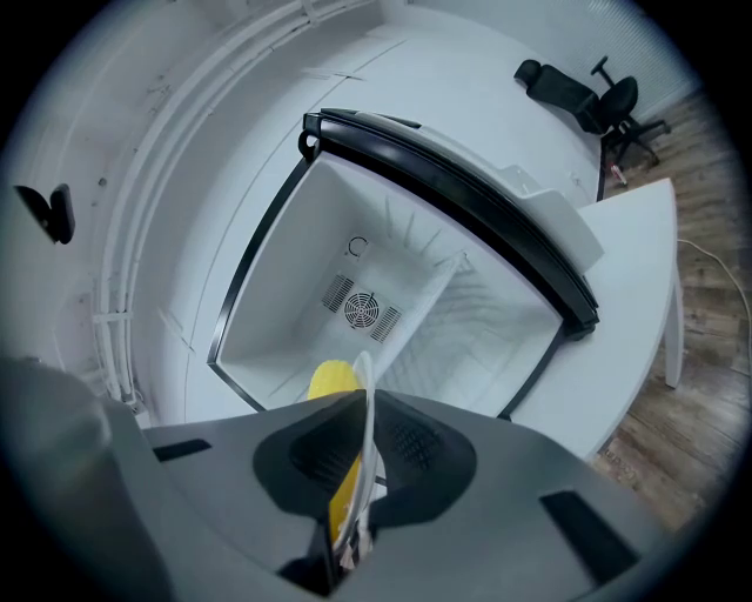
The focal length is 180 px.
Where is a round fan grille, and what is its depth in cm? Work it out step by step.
Pixel: (363, 308)
Edges: (361, 292), (361, 328)
Span in pixels = 328 − 292 = 36 px
Physical span ≈ 8.6 cm
Depth = focal length × physical span / span in pixels = 180 × 8.6 / 36 = 43.0 cm
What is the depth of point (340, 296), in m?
0.42
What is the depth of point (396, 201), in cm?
21.0
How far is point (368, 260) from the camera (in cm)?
40.4
